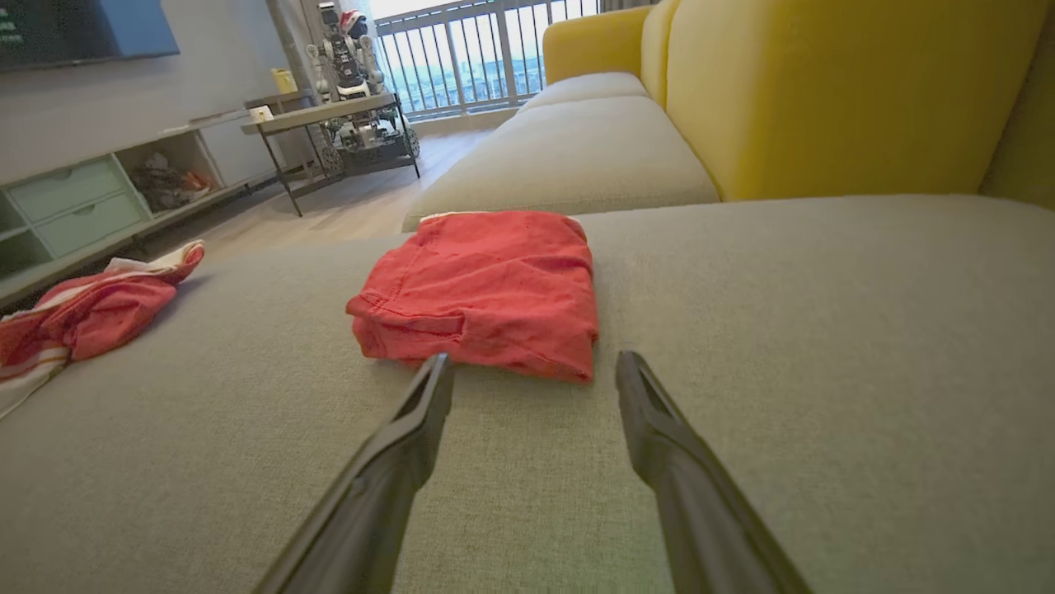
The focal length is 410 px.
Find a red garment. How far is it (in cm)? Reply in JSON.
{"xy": [478, 294], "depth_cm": 25.6}
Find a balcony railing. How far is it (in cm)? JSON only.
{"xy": [459, 48], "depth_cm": 361.1}
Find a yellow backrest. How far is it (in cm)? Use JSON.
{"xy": [841, 96], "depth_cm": 48.6}
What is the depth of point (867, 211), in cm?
37.6
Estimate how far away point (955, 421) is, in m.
0.185
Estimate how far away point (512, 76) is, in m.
3.665
